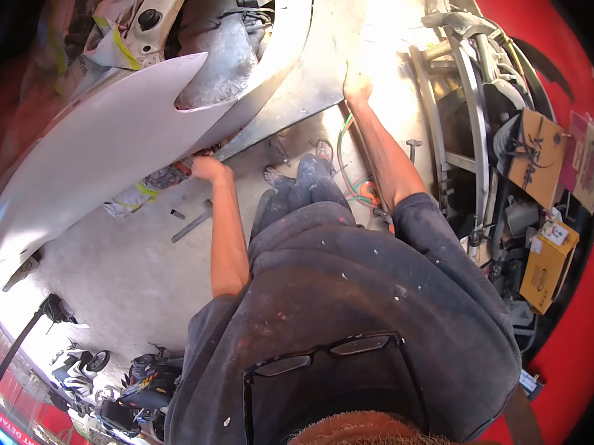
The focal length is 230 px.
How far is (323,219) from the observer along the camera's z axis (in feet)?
1.82

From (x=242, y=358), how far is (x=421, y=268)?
9.16 inches

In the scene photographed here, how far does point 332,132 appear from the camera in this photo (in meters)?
1.34

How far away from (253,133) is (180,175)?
319 mm

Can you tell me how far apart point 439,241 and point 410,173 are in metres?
0.15

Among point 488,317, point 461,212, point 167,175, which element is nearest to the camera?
point 488,317

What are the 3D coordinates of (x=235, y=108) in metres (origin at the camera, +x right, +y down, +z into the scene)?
(-0.123, -0.235, 0.415)

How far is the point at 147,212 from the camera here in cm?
142.0

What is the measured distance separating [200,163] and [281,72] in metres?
0.28

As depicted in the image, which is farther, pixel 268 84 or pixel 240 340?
pixel 268 84

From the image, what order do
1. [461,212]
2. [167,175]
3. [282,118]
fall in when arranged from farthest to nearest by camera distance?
[461,212] > [167,175] > [282,118]

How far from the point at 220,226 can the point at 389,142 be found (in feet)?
1.24

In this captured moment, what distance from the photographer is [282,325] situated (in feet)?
0.82

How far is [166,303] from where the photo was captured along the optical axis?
1.70m

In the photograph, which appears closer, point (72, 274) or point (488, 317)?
point (488, 317)

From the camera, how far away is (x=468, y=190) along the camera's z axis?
127.6cm

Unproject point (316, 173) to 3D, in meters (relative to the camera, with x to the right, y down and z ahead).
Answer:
(0.066, -0.161, 0.745)

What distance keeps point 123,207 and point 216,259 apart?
53.9 cm

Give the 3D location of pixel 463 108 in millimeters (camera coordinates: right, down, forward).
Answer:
(1182, -810, 1137)

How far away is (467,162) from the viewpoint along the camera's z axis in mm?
1233

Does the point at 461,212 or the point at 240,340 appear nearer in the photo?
the point at 240,340

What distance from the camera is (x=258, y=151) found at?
1298mm

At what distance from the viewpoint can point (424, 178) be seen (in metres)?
1.52
